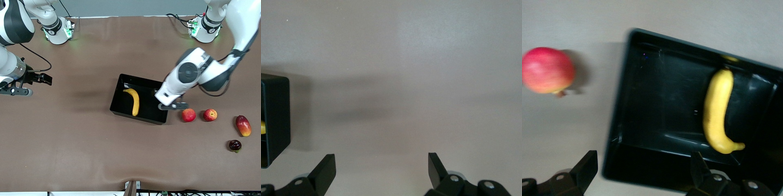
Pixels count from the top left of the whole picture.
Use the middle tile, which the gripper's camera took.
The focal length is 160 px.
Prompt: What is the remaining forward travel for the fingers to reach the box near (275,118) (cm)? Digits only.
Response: 25.2

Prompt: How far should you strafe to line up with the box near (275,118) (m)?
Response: left 0.297

